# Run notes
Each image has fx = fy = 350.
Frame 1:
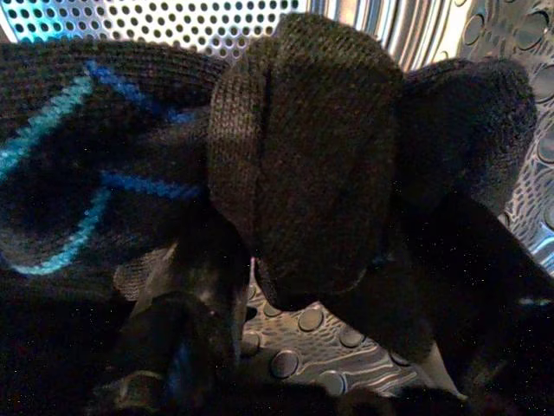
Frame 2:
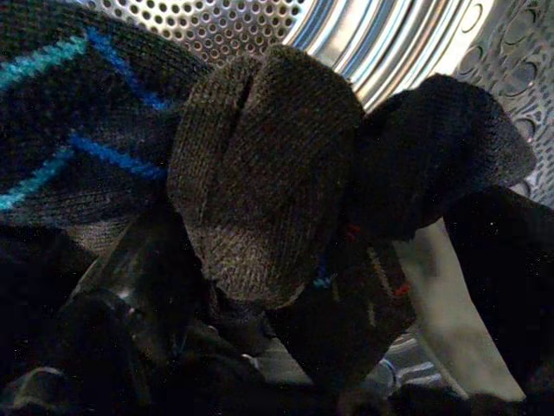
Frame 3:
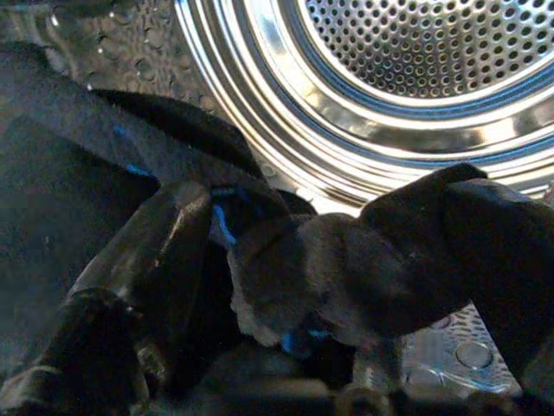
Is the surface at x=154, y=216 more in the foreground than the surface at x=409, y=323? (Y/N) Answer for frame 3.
Y
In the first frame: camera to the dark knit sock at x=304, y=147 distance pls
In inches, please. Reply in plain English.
The camera is separated from the dark knit sock at x=304, y=147 by 2.3 inches.
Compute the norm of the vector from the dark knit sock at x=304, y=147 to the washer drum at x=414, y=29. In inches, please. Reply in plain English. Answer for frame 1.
Measured point to point, the dark knit sock at x=304, y=147 and the washer drum at x=414, y=29 are 14.2 inches apart.
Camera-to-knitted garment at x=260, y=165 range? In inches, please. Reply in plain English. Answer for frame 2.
Looking through the camera, the knitted garment at x=260, y=165 is about 2.3 inches away.
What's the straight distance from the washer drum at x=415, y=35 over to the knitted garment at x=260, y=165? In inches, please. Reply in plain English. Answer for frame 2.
Straight-line distance, the washer drum at x=415, y=35 to the knitted garment at x=260, y=165: 14.3 inches.
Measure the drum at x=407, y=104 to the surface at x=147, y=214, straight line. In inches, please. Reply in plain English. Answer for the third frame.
The straight-line distance between the drum at x=407, y=104 and the surface at x=147, y=214 is 16.8 inches.
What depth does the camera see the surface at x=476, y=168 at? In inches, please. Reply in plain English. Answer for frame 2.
The z-distance from the camera to the surface at x=476, y=168 is 2.5 inches.
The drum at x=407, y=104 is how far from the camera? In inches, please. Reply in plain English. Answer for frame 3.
Along the camera's viewing axis, the drum at x=407, y=104 is 17.0 inches out.
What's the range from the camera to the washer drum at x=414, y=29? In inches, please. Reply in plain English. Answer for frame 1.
The washer drum at x=414, y=29 appears at a camera distance of 13.8 inches.
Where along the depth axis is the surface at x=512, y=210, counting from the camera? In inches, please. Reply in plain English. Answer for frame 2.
Measured from the camera, the surface at x=512, y=210 is 2.8 inches away.
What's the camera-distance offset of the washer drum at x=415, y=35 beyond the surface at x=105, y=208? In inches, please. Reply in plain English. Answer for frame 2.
Along the optical axis, the washer drum at x=415, y=35 is offset behind the surface at x=105, y=208 by 11.4 inches.
